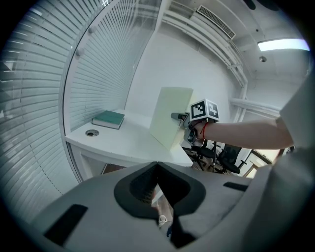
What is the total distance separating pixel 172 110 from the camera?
371 millimetres

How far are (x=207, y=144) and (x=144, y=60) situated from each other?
290.0 cm

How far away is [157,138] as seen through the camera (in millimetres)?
446

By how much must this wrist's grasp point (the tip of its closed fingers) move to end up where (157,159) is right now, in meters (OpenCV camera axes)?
(-0.006, 0.084, 0.180)

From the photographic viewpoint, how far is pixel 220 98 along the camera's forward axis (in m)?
1.728

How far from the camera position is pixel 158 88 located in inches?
52.75

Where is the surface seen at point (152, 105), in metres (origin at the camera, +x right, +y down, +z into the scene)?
(-0.094, -0.403, 1.409)

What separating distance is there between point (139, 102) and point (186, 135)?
1.236 meters

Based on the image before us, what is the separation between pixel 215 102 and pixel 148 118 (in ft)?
6.580

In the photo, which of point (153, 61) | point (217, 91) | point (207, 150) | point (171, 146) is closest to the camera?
point (171, 146)

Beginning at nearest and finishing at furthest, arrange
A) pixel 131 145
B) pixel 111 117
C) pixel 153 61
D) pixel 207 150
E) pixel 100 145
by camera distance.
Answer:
pixel 100 145
pixel 131 145
pixel 111 117
pixel 153 61
pixel 207 150

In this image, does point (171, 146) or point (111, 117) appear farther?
point (111, 117)

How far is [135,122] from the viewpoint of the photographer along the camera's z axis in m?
0.627

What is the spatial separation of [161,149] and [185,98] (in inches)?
10.58

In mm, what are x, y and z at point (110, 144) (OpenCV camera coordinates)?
(-193, 79, 274)

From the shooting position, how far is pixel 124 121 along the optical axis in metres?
0.585

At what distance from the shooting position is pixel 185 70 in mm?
1329

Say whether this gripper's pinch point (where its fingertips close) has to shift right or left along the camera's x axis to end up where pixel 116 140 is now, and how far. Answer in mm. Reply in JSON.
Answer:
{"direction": "left", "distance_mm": 196}

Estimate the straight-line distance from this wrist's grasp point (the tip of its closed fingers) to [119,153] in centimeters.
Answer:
21.3

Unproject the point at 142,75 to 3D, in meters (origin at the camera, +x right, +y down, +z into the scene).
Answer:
(-0.277, -0.930, 1.193)

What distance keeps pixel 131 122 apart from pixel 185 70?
5.251 feet

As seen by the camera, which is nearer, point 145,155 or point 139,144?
point 145,155

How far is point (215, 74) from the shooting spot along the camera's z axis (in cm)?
147.6

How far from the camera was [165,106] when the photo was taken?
1.347 feet

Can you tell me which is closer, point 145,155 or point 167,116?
point 145,155

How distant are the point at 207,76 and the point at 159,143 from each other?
209.2 centimetres

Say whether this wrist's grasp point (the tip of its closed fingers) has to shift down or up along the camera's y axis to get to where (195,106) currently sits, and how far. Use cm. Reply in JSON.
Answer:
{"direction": "up", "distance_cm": 12.1}
